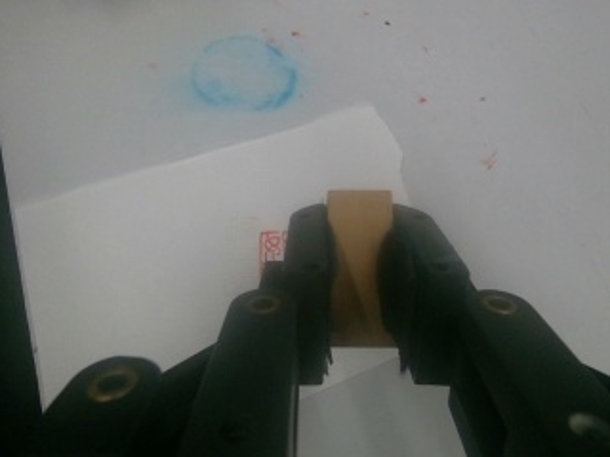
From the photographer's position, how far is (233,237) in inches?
6.43

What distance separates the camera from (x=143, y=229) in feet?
0.533

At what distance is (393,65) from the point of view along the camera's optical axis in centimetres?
20.4

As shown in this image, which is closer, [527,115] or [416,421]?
[416,421]

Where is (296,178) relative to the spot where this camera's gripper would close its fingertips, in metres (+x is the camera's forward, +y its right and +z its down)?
(0.064, -0.017, -0.028)

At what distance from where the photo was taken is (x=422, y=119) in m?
0.193

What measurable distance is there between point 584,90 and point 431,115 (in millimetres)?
88

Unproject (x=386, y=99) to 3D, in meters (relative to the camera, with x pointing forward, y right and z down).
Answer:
(0.195, 0.039, -0.061)

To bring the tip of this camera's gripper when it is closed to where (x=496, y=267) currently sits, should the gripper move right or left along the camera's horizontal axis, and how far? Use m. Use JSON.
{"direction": "right", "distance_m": 0.064}

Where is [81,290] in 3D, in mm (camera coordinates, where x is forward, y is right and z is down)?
(152, -80, 22)

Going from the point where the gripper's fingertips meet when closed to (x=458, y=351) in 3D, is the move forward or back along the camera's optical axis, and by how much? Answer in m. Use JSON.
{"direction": "back", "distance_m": 0.038}

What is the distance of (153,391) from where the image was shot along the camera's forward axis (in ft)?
0.195

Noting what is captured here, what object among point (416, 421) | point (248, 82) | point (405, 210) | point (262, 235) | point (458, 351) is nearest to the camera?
point (458, 351)

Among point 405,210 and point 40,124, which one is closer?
point 405,210

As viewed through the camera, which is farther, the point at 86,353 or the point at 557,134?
the point at 557,134

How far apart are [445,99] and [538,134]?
1.88 inches

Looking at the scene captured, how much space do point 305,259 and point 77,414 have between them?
4.4cm

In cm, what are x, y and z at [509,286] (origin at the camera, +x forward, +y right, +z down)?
(16.3, 8.3, 2.3)

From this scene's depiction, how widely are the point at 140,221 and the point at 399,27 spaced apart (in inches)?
6.38

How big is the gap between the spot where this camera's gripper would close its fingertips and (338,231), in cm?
1.7

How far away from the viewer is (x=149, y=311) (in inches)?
5.92

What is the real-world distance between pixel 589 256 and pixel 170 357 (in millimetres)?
173

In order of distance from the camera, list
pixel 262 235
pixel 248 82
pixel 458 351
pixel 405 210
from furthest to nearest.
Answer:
pixel 248 82 > pixel 262 235 > pixel 405 210 > pixel 458 351

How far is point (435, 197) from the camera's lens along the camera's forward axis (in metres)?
0.177

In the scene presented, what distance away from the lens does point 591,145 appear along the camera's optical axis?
194mm

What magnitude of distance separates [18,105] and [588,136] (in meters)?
0.261

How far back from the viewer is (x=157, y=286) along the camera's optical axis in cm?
15.4
